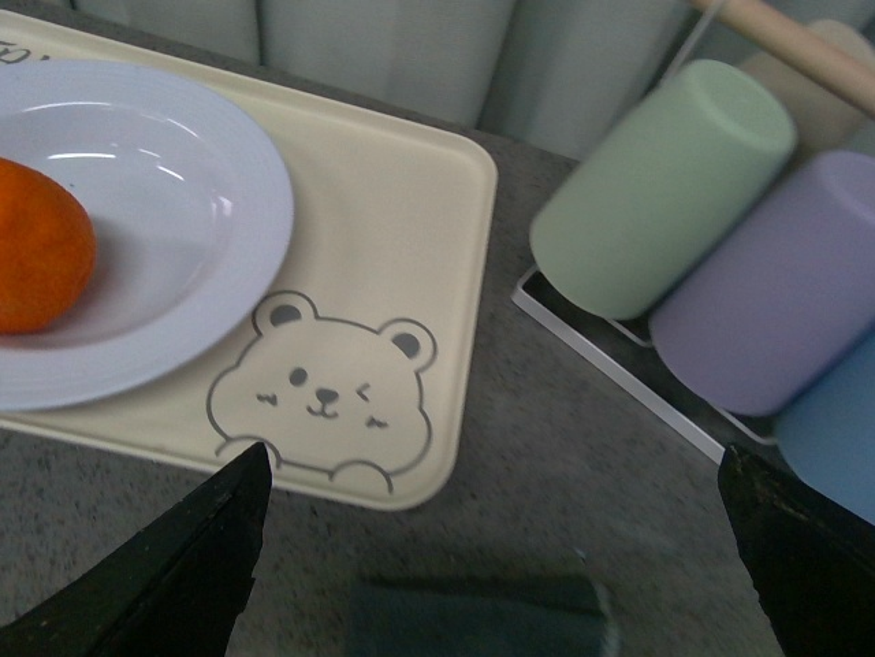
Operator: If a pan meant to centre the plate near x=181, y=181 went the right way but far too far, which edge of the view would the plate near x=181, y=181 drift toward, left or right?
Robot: right
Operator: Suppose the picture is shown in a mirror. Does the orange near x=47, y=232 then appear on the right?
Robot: yes
